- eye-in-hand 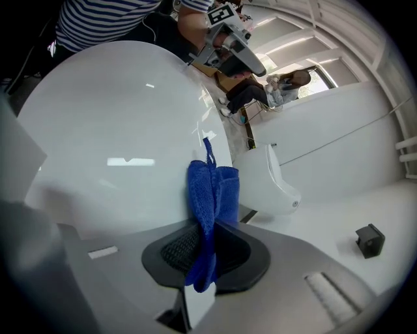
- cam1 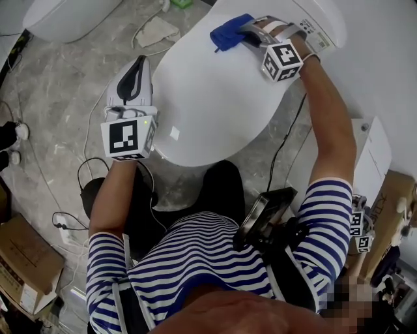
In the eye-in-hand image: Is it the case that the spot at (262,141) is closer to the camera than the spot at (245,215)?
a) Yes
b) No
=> b
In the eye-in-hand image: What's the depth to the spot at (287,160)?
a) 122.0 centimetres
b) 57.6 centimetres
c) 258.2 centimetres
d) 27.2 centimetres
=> a
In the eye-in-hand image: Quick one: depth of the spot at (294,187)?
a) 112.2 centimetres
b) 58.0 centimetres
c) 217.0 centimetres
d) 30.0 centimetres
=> a
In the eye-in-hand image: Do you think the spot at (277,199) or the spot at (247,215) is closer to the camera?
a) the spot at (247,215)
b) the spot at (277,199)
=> b
